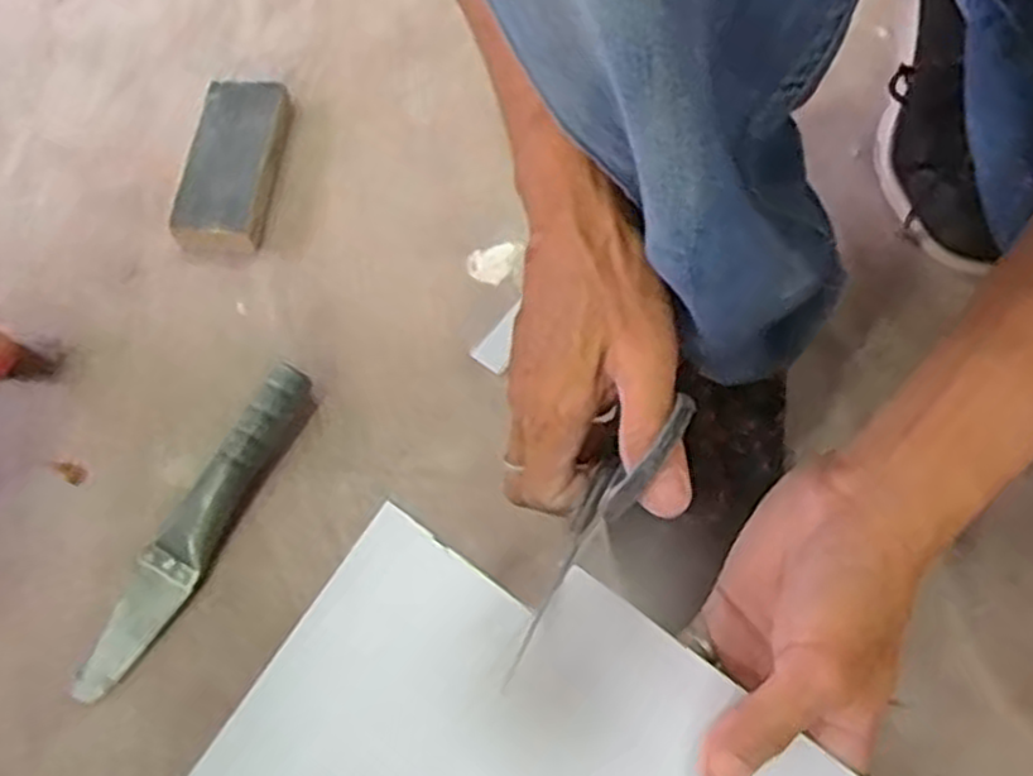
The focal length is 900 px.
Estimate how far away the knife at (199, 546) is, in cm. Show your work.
Opposite edges: (308, 375), (76, 700)
Real size across the line of sight: about 22.4 cm
Apparent size = sqrt((308 - 76)^2 + (700 - 375)^2) = 399 px
Depth = focal length * real size / apparent size = 900 * 22.4 / 399 = 50.5 cm
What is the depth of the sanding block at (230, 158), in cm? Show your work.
Opposite edges: (253, 82), (209, 255)
Real size across the line of sight: about 11.8 cm
Apparent size = sqrt((253 - 209)^2 + (255 - 82)^2) = 179 px
Depth = focal length * real size / apparent size = 900 * 11.8 / 179 = 59.3 cm
